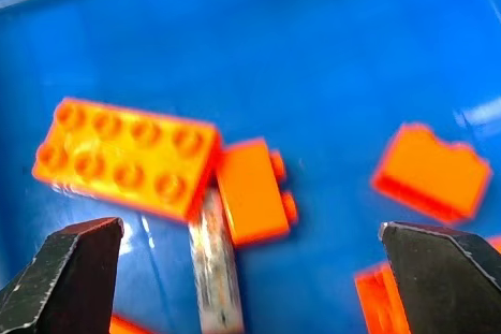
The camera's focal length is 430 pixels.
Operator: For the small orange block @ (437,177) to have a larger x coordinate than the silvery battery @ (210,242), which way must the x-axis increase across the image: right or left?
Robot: Right
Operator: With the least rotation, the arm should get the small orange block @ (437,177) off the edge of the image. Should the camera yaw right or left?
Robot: Left
